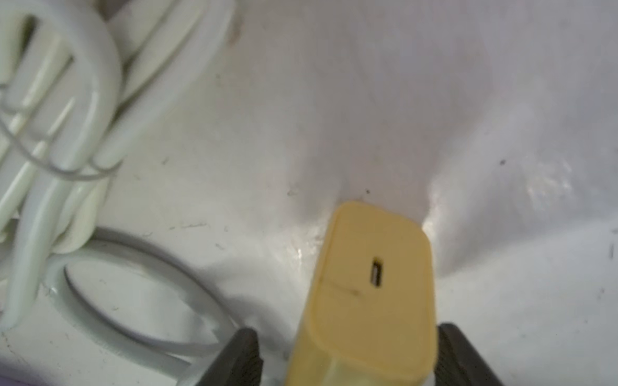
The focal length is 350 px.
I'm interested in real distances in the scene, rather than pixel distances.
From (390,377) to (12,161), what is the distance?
9.4cm

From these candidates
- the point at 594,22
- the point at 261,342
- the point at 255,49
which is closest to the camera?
the point at 594,22

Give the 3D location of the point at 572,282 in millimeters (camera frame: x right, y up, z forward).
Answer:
(73, -23, 93)

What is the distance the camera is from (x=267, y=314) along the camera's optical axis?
0.455 ft

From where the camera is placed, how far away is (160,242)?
0.134 meters

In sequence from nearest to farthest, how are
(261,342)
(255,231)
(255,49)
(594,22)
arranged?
1. (594,22)
2. (255,49)
3. (255,231)
4. (261,342)

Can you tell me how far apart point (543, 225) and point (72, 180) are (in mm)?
116

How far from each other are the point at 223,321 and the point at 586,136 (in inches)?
5.03

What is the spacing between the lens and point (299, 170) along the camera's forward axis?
0.099 meters

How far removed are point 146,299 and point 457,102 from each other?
139mm

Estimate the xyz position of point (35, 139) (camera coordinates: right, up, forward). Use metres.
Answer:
(-0.060, 0.012, 0.084)

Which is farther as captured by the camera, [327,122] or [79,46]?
[327,122]

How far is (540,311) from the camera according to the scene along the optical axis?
4.02 inches

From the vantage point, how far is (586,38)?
0.202ft

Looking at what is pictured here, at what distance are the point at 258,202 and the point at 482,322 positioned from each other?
3.08 inches

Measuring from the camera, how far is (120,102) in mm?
77

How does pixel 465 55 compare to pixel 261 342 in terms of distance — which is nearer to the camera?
pixel 465 55

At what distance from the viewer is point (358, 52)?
0.076 meters

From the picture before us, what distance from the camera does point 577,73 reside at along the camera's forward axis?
6.5 cm

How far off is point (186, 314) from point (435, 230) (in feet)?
0.348

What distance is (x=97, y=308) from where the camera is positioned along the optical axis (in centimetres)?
17.1

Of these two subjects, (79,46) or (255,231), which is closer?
(79,46)

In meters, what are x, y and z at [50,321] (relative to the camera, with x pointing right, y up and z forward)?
(-0.121, -0.055, 0.190)
